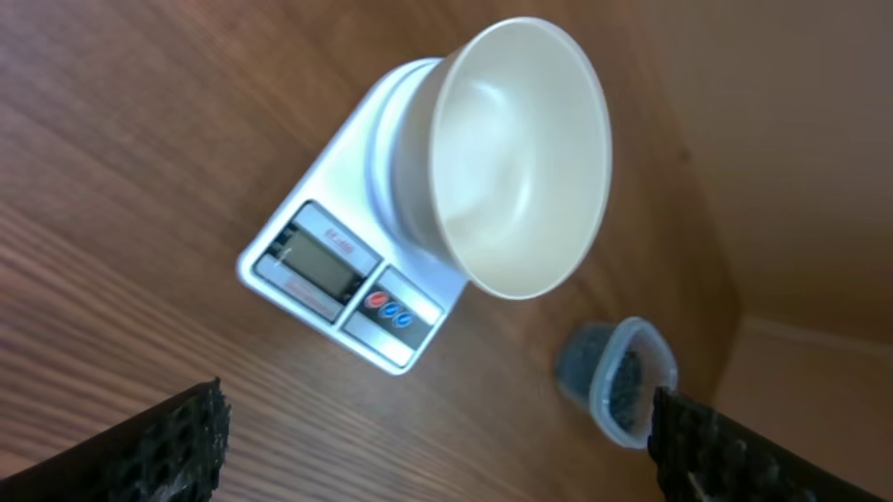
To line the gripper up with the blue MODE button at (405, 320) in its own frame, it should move 31 millimetres left and 119 millimetres down.
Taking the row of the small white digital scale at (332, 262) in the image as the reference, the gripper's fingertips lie below it.
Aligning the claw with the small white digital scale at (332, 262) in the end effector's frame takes 73 millimetres left and 62 millimetres down.
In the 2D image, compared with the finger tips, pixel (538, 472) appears lower.
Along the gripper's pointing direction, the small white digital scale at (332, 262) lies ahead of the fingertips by 186 millimetres.
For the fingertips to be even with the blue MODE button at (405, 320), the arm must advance 206 millimetres.
